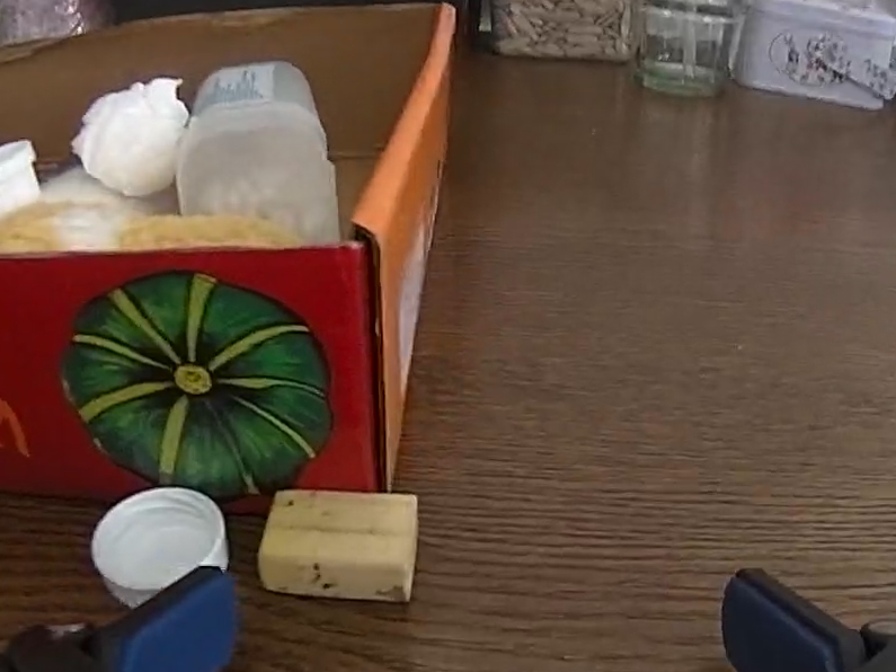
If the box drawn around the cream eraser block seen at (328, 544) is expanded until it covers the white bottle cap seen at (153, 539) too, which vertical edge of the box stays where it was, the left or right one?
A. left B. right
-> B
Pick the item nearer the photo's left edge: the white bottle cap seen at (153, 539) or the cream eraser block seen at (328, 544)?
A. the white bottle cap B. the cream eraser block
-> A
